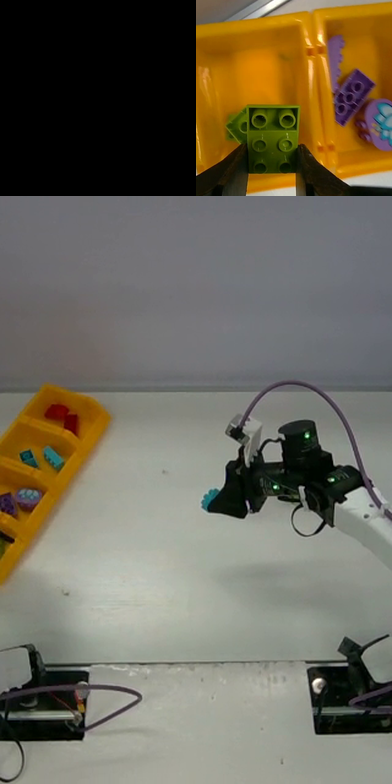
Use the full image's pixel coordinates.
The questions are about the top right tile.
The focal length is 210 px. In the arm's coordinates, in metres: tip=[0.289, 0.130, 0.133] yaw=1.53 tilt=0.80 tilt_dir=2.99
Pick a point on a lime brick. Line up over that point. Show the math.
Lime brick: at (272, 134)
Where the gripper would land: (270, 149)
Offset right in the image: about 0.000 m
Offset up in the image: about 0.014 m
Image right, in the arm's axes = (cos(yaw), sin(yaw)) = (cos(1.53), sin(1.53)) = (0.041, 0.999)
Image up, in the arm's axes = (-sin(yaw), cos(yaw)) = (-0.999, 0.041)
Move = offset right * image right + offset up * image up = 0.000 * (0.041, 0.999) + 0.014 * (-0.999, 0.041) = (-0.014, 0.001) m
New position = tip + move = (0.289, 0.130) + (-0.014, 0.001) = (0.275, 0.131) m
Distance to move = sqrt((-0.014)^2 + 0.001^2) = 0.014 m
Lined up before moving (within 0.02 m)? 0.014 < 0.02, so yes
